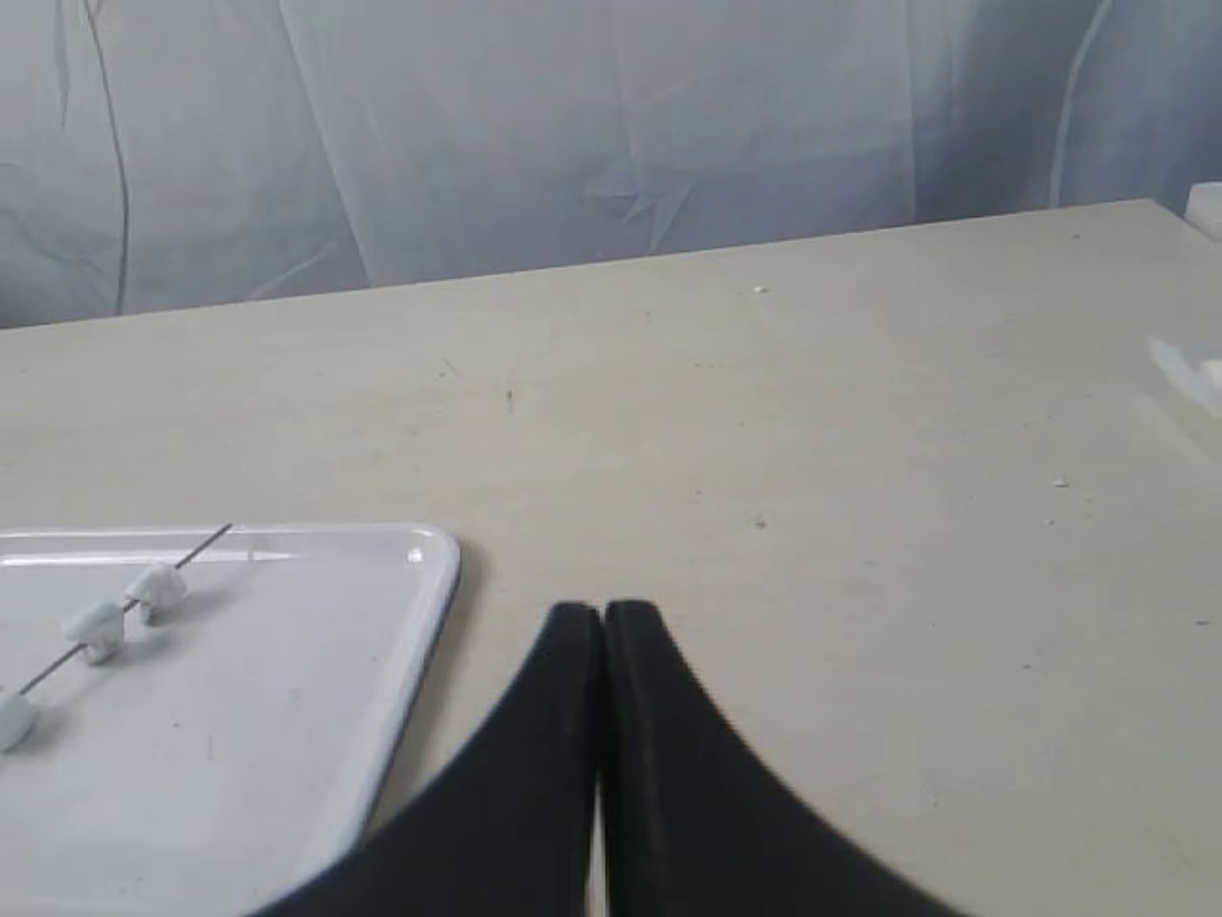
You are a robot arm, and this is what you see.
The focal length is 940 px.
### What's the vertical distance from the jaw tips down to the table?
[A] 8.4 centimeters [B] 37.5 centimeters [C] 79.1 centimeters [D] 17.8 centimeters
[D] 17.8 centimeters

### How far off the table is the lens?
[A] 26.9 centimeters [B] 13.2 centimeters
[A] 26.9 centimeters

